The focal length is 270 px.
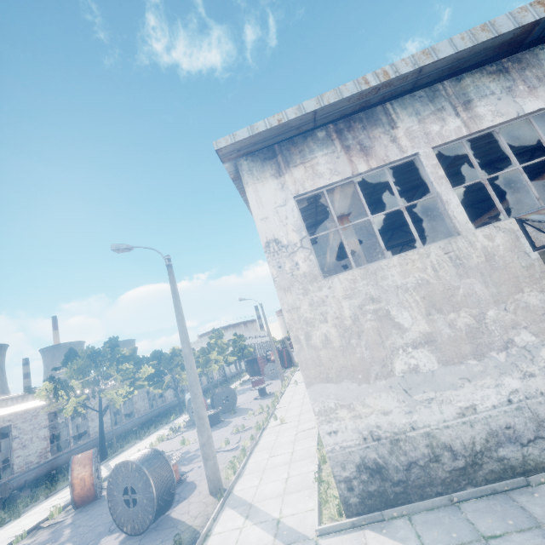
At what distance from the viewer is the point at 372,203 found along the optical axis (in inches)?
610

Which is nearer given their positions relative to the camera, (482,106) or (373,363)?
(373,363)

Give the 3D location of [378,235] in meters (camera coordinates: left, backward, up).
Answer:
(-2.94, -7.55, 1.03)

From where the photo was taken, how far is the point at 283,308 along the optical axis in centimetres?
738

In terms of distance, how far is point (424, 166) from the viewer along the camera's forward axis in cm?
768

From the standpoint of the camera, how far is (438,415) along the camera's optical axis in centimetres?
630

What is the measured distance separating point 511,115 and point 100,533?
17924 mm

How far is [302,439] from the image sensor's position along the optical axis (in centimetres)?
1176

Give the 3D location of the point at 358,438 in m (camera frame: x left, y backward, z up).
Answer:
(-2.05, -6.46, -3.93)

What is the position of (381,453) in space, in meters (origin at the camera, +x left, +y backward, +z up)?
(-2.54, -6.32, -4.20)

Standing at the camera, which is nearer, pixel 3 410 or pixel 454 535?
pixel 454 535

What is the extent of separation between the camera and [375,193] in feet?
47.5

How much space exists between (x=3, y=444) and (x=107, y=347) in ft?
33.1

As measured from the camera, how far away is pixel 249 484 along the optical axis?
922 centimetres

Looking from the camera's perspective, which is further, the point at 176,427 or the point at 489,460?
the point at 176,427

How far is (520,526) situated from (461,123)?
915cm

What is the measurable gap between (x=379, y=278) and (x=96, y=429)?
29647 mm

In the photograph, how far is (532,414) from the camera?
19.8 ft

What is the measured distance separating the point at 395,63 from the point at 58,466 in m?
27.2

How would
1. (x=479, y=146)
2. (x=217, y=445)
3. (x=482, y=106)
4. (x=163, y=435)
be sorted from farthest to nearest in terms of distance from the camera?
(x=163, y=435)
(x=217, y=445)
(x=479, y=146)
(x=482, y=106)

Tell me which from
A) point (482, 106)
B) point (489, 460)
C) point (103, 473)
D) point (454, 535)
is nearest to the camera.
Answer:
point (454, 535)

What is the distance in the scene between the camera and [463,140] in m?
7.73

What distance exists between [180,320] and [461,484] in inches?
378
